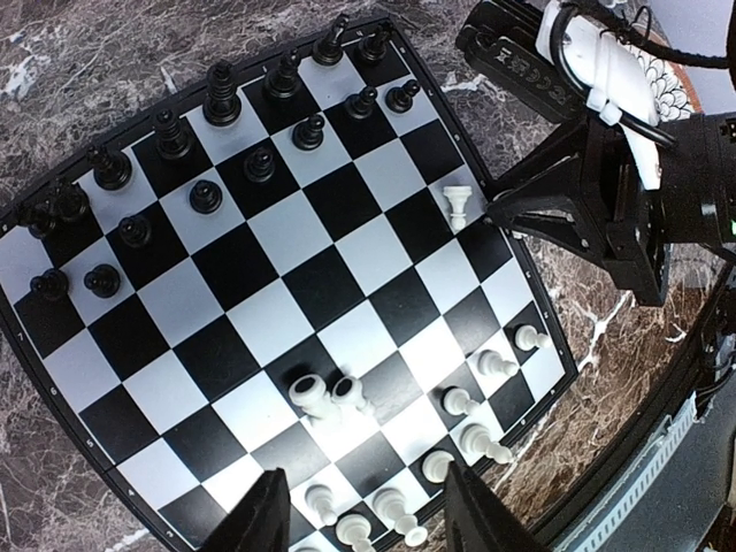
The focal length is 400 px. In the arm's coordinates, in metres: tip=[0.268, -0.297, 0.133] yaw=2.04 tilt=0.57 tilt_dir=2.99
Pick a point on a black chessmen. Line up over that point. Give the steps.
Black chessmen: at (104, 278)
Going straight down, the gripper lands at: (299, 403)
Error right in the picture ≈ -0.090 m
Error up in the picture ≈ 0.058 m
Picture right, in the arm's axes = (cos(yaw), sin(yaw)) = (cos(2.04), sin(2.04)) = (-0.452, 0.892)
Picture up, in the arm's axes = (-sin(yaw), cos(yaw)) = (-0.892, -0.452)
Move = error right × picture right + error up × picture up = -0.090 × (-0.452, 0.892) + 0.058 × (-0.892, -0.452) = (-0.011, -0.106) m
Goal = tip + move = (0.268, -0.297) + (-0.011, -0.106) = (0.257, -0.403) m
Distance to move = √((-0.011)² + (-0.106)²) = 0.107 m
Lined up to begin with (within 0.02 m)? 0.107 ≥ 0.02, so no
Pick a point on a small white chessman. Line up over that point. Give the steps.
Small white chessman: at (527, 338)
Going straight down, the gripper lands at: (299, 403)
Error right in the picture ≈ 0.140 m
Error up in the picture ≈ 0.019 m
Picture right, in the arm's axes = (cos(yaw), sin(yaw)) = (cos(2.04), sin(2.04)) = (-0.452, 0.892)
Picture up, in the arm's axes = (-sin(yaw), cos(yaw)) = (-0.892, -0.452)
Move = error right × picture right + error up × picture up = 0.140 × (-0.452, 0.892) + 0.019 × (-0.892, -0.452) = (-0.080, 0.116) m
Goal = tip + move = (0.268, -0.297) + (-0.080, 0.116) = (0.188, -0.181) m
Distance to move = √((-0.080)² + 0.116²) = 0.141 m
Lined up to begin with (within 0.02 m)? 0.141 ≥ 0.02, so no
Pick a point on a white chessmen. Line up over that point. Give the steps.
White chessmen: at (455, 194)
Going straight down, the gripper lands at: (299, 403)
Error right in the picture ≈ 0.093 m
Error up in the picture ≈ 0.104 m
Picture right, in the arm's axes = (cos(yaw), sin(yaw)) = (cos(2.04), sin(2.04)) = (-0.452, 0.892)
Picture up, in the arm's axes = (-sin(yaw), cos(yaw)) = (-0.892, -0.452)
Move = error right × picture right + error up × picture up = 0.093 × (-0.452, 0.892) + 0.104 × (-0.892, -0.452) = (-0.135, 0.036) m
Goal = tip + move = (0.268, -0.297) + (-0.135, 0.036) = (0.133, -0.261) m
Distance to move = √((-0.135)² + 0.036²) = 0.140 m
Lined up to begin with (within 0.02 m)? 0.140 ≥ 0.02, so no
